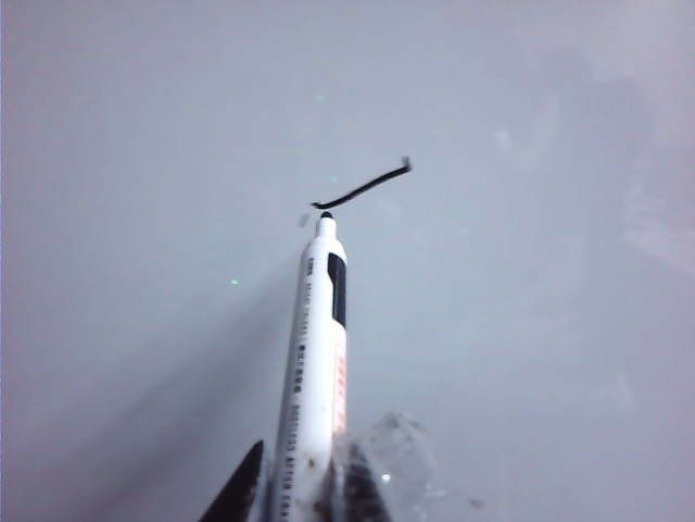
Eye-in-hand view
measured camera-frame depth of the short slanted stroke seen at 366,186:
218 millimeters.
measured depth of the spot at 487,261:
212 millimeters.
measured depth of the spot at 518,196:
205 millimeters.
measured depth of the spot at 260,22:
215 millimeters.
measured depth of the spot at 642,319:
204 millimeters.
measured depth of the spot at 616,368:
210 millimeters.
